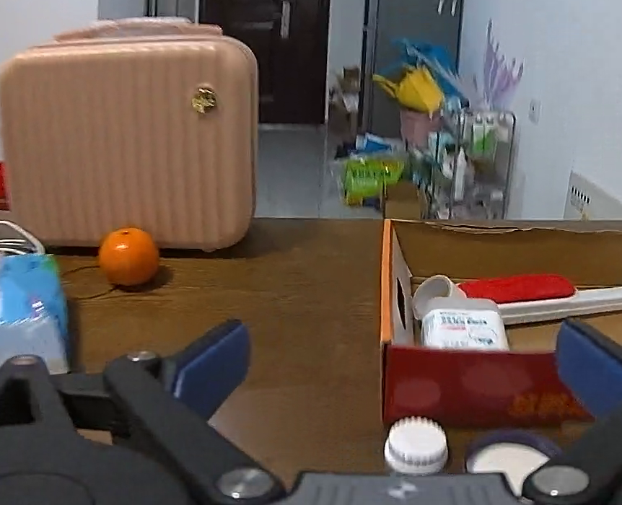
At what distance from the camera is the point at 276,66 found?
474.6 centimetres

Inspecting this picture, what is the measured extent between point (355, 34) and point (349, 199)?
2.335 metres

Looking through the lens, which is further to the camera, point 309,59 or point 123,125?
point 309,59

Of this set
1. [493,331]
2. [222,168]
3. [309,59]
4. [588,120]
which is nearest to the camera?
[493,331]

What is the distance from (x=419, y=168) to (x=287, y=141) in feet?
6.577

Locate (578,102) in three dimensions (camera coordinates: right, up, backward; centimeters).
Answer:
(86.4, 48.2, -155.4)

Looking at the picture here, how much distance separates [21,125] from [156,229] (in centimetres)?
20.2

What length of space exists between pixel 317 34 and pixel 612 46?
3711mm

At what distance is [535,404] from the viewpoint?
0.341 metres

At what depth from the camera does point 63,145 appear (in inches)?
21.83

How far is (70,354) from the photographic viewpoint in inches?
17.19

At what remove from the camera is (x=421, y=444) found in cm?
32.6

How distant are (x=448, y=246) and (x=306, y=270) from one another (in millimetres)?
157

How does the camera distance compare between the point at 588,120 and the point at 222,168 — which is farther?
the point at 588,120

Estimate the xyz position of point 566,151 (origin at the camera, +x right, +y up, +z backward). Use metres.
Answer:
(0.857, 0.333, -1.654)

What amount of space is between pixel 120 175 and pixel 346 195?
2.491 m

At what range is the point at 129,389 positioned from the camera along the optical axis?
0.294ft

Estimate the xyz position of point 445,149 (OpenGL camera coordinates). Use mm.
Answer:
(612, 470, -2385)

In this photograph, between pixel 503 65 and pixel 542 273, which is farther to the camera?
pixel 503 65

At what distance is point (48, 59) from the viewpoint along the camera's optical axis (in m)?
0.517

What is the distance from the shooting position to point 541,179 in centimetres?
186.9

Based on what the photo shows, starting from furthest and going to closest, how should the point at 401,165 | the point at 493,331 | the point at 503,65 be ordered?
the point at 401,165, the point at 503,65, the point at 493,331

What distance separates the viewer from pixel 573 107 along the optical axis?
1.585 metres
